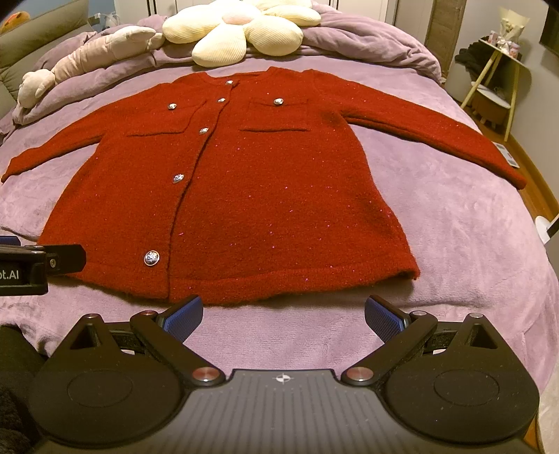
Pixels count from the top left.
| camera proximity pixel (x=220, y=349) vs pixel (x=154, y=93) | pixel (x=220, y=349) |
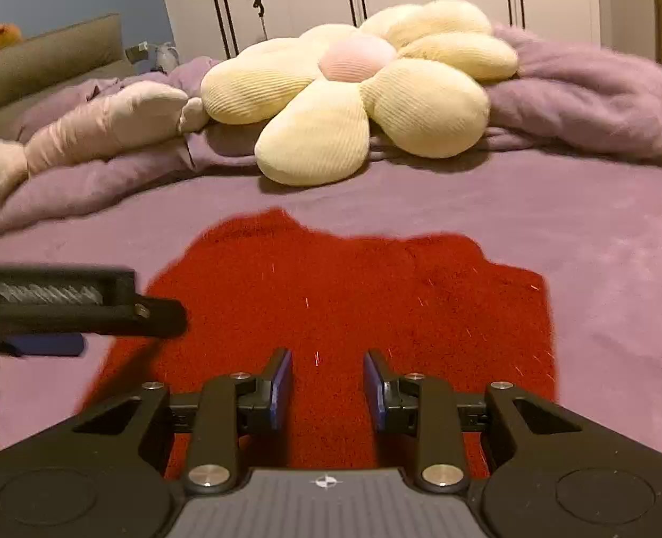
| camera proximity pixel (x=582, y=245) vs pixel (x=597, y=192) | pixel (x=582, y=245) |
